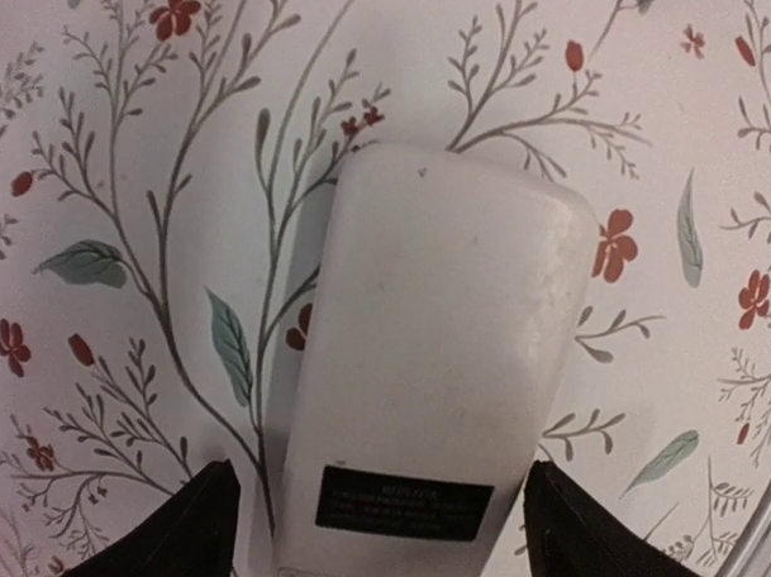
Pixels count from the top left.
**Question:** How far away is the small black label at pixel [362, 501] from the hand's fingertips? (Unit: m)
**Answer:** The small black label at pixel [362, 501] is 0.011 m away.

